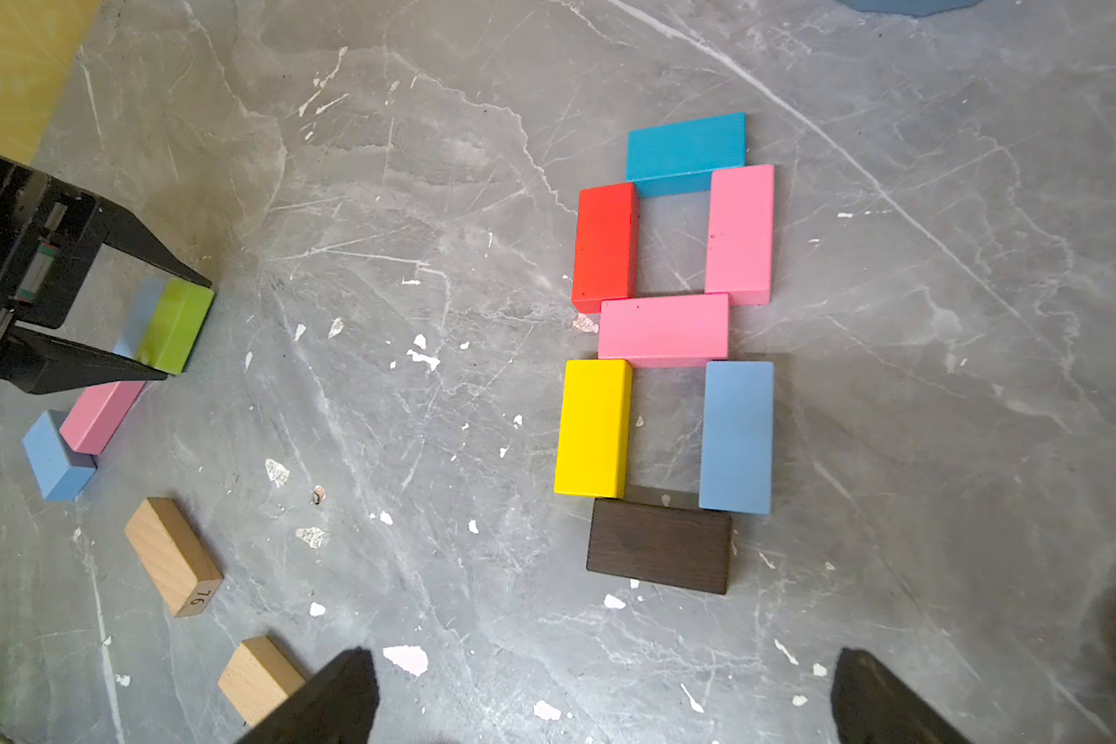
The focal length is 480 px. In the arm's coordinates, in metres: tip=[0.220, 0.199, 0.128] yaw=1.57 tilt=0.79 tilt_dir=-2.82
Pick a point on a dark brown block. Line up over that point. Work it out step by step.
Dark brown block: pixel (659, 546)
Going straight down, the gripper lands at: (680, 609)
Error right in the picture ≈ -0.006 m
Error up in the picture ≈ 0.025 m
Picture right, in the arm's axes = (cos(yaw), sin(yaw)) = (cos(1.57), sin(1.57)) = (0.001, 1.000)
Picture up, in the arm's axes = (-sin(yaw), cos(yaw)) = (-1.000, 0.001)
Move = error right · picture right + error up · picture up = -0.006 · (0.001, 1.000) + 0.025 · (-1.000, 0.001) = (-0.025, -0.006) m
Goal = tip + move = (0.220, 0.199) + (-0.025, -0.006) = (0.195, 0.193) m
Length of the move = √((-0.025)² + (-0.006)²) = 0.026 m
Lined up before moving (within 0.02 m)? 0.026 ≥ 0.02, so no
